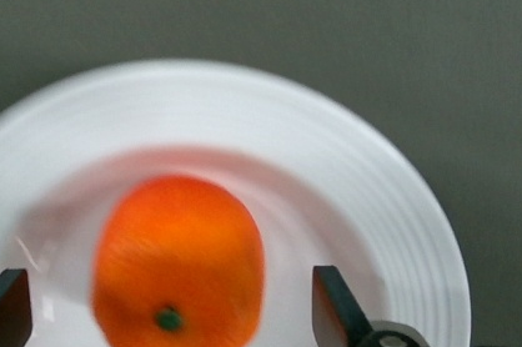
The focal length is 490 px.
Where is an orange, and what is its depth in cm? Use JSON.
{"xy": [179, 261], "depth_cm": 15.4}
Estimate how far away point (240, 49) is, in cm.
20.0
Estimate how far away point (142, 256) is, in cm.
15.5
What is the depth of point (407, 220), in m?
0.186
